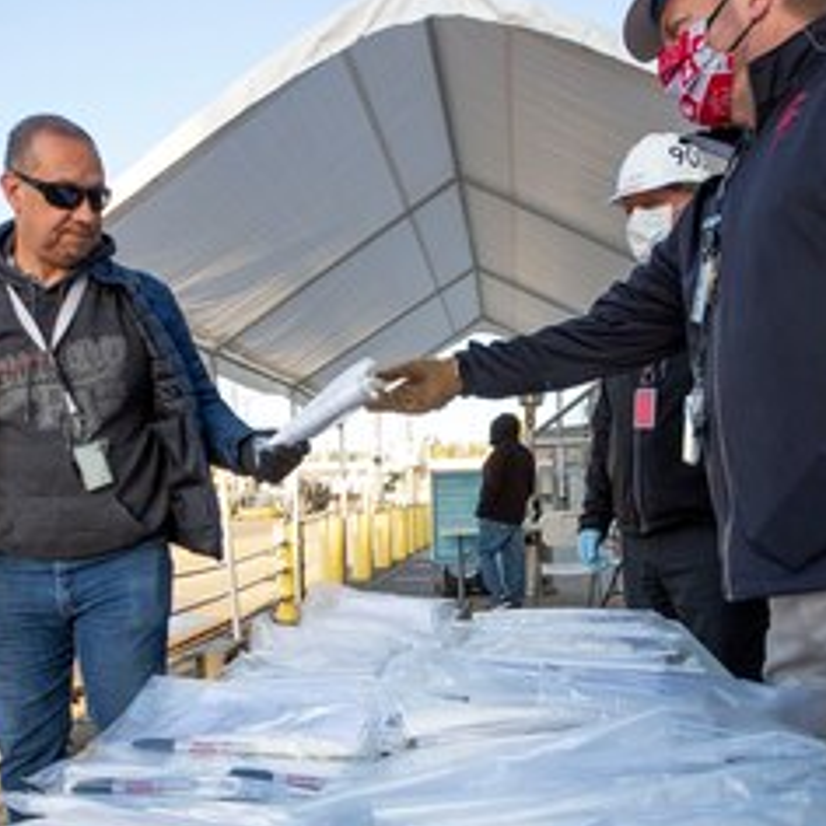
The black sunglasses at pixel <68, 194> from the man in blue jacket at pixel <54, 453>, distance?
[A] 41 cm
[B] 58 cm
[A] 41 cm

Depth comparison between the lanyard at pixel <705, 316> and the black sunglasses: which is farther?
[A] the lanyard
[B] the black sunglasses
[B] the black sunglasses

What's the end-to-end length of the black sunglasses?
[A] 32 cm
[B] 16 cm
[C] 4 cm
[D] 8 cm
[B] 16 cm

Range to the man in blue jacket at pixel <54, 453>?
[A] 243 cm
[B] 129 cm
[C] 68 cm
[D] 458 cm
[A] 243 cm

